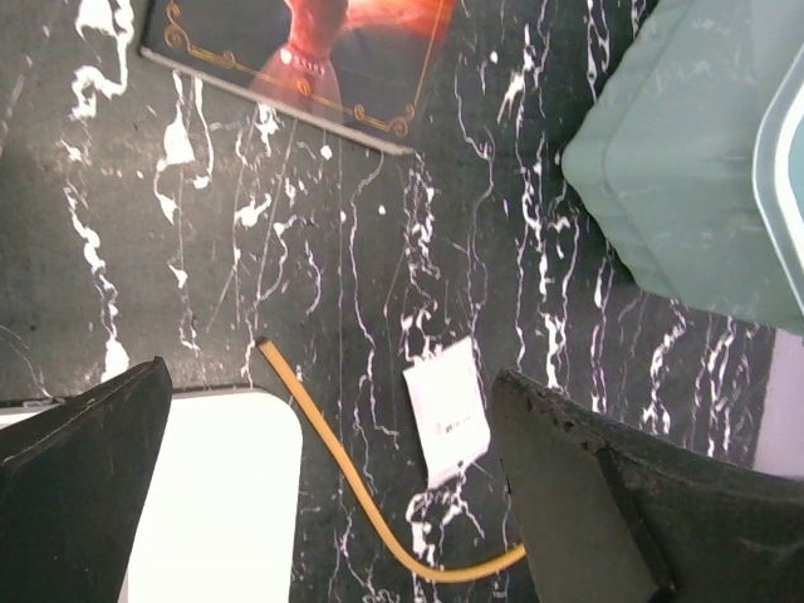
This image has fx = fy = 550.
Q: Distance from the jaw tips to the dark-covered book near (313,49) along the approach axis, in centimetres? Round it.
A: 19
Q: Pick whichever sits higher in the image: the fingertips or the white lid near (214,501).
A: the fingertips
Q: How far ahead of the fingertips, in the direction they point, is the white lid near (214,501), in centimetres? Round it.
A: 2
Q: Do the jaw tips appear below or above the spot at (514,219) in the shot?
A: below
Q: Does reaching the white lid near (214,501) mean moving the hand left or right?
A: left
